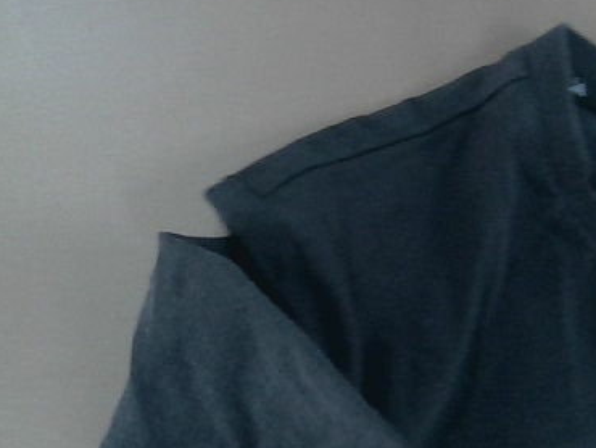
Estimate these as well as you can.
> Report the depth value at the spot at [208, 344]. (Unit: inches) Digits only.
8.1
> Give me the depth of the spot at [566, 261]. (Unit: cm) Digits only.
25.3
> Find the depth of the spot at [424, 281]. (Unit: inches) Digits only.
9.7
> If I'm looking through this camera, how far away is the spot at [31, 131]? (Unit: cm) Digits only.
26.5
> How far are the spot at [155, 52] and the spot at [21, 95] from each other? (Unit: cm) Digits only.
4.8
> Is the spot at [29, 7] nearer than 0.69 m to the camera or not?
yes
